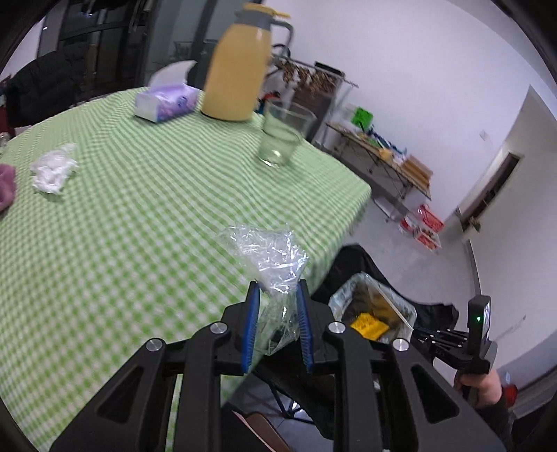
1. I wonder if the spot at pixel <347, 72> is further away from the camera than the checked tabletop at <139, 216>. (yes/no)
Yes
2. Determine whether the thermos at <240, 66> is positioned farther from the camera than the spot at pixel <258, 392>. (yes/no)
No
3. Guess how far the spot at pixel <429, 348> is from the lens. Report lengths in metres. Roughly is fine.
0.22 m
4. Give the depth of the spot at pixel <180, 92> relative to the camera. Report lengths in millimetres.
361 mm
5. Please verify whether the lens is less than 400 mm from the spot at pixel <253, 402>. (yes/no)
No
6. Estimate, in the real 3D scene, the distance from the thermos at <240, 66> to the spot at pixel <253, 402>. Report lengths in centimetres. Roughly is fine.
108 cm
